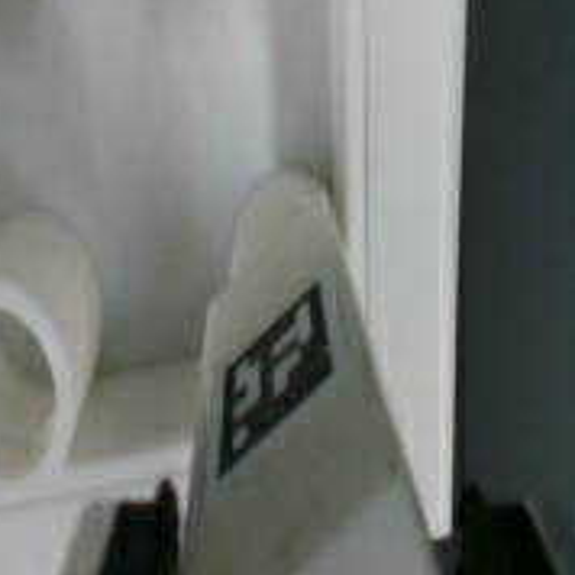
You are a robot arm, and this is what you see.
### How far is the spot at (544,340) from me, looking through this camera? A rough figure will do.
16 cm

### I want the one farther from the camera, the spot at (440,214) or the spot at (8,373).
the spot at (8,373)

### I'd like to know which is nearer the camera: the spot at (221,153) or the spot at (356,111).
the spot at (356,111)

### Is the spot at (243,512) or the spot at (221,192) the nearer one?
the spot at (243,512)

